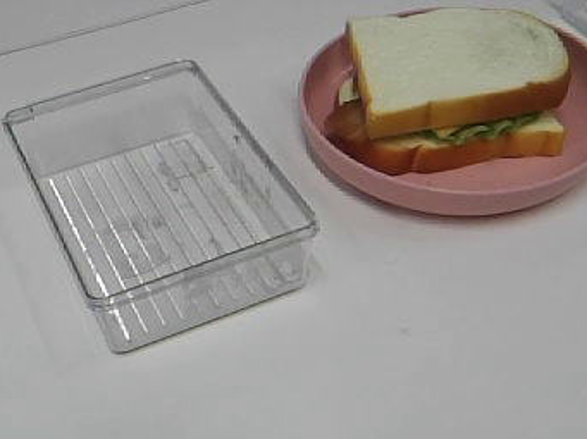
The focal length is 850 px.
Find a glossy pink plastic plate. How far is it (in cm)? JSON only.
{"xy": [500, 186], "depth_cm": 54.0}
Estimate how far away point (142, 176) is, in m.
0.572
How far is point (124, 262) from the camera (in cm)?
51.8
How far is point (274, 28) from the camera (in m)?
0.685
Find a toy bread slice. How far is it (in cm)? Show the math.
Location: (450, 66)
Endpoints: (357, 80), (563, 46)
Size in pixels = sqrt((563 - 357)**2 + (80 - 46)**2) = 209 px
Real size ~ 13.3 cm
Depth = focal length * real size / size in pixels = 850 * 13.3 / 209 = 54.1 cm
